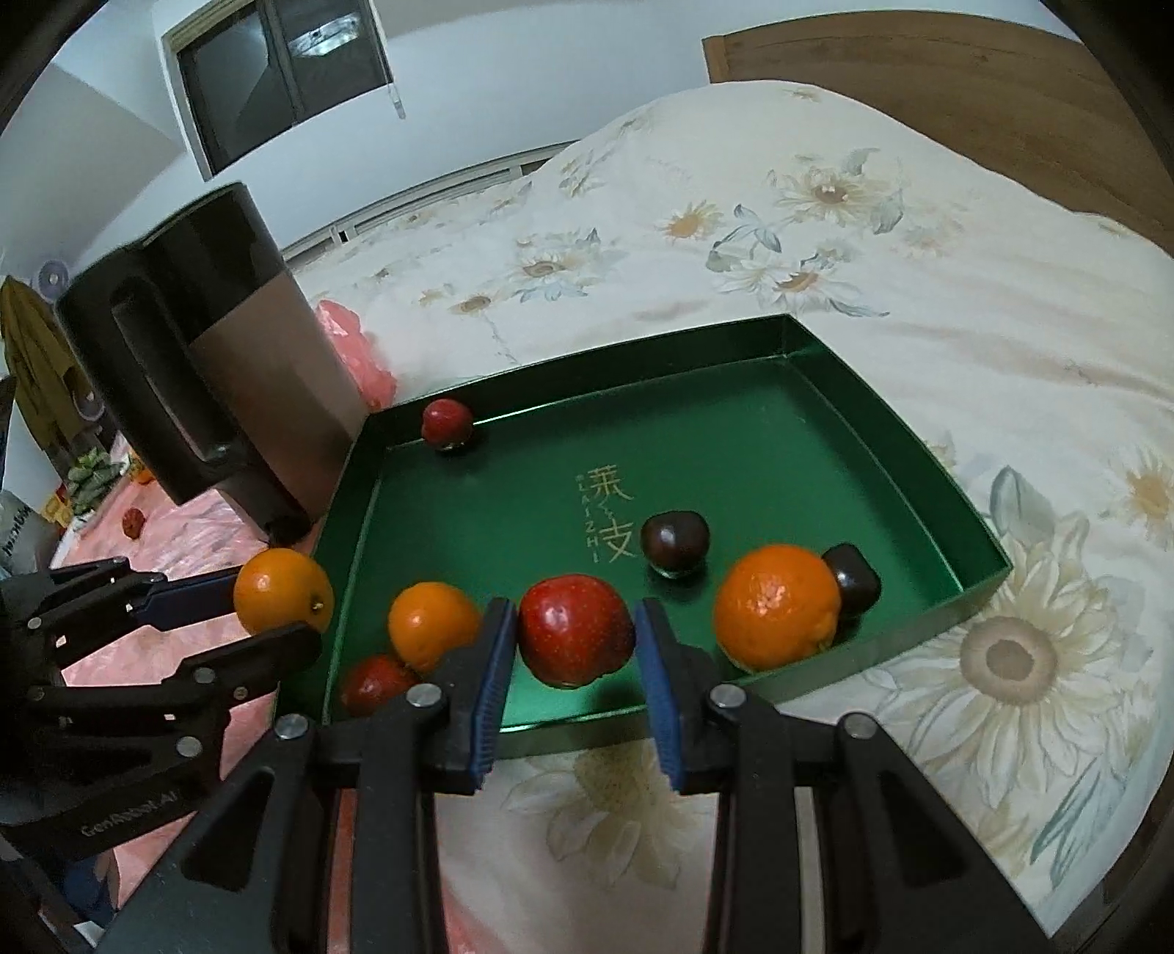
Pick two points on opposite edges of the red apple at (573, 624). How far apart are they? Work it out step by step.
Physical span ~ 3.1 cm
Edges: (561, 576), (588, 685)
Span in the image = sqrt((588 - 561)**2 + (685 - 576)**2) = 112 px
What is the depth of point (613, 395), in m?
0.287
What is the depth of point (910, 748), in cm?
10.5
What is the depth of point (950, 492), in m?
0.146
